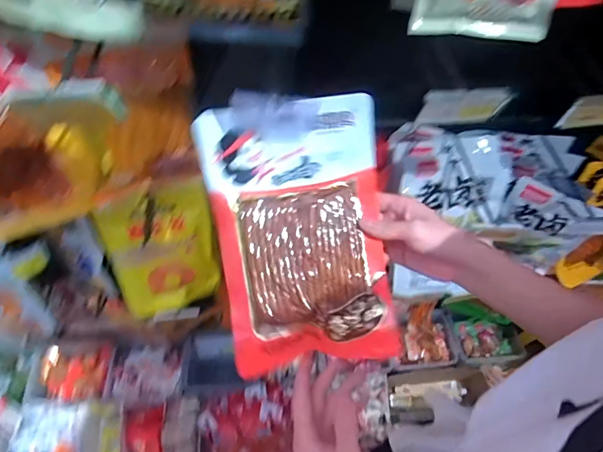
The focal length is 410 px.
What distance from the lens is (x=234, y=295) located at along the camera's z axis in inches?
17.57

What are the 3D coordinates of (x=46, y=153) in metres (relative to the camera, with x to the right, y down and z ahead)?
(-0.339, -0.097, 0.549)

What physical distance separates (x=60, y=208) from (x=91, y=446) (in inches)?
30.21

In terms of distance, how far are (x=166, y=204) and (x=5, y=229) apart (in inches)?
8.77

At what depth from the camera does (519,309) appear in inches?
16.27

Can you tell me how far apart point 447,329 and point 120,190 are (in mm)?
1046

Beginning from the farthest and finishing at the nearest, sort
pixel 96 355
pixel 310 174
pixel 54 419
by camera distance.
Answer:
pixel 96 355 → pixel 54 419 → pixel 310 174

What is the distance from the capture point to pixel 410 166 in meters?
0.74

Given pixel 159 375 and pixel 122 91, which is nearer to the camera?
pixel 122 91

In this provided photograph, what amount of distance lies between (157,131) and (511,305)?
19.34 inches

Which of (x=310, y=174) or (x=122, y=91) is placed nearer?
(x=310, y=174)

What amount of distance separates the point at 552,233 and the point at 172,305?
2.371ft

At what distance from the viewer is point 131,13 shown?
0.37m

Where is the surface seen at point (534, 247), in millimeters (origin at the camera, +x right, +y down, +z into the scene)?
(466, 44, 823)

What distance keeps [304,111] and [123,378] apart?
976 millimetres

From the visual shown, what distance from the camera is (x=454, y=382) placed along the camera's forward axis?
130.0 centimetres

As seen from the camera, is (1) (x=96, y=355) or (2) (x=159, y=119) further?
(1) (x=96, y=355)

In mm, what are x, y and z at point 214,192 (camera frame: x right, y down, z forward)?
(-92, -36, 437)

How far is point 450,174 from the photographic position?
2.473 ft

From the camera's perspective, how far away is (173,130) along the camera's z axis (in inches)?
22.90

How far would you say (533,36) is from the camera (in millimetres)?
447

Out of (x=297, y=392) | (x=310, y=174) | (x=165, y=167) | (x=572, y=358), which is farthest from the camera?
(x=165, y=167)

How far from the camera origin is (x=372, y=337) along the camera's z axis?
42.5 cm
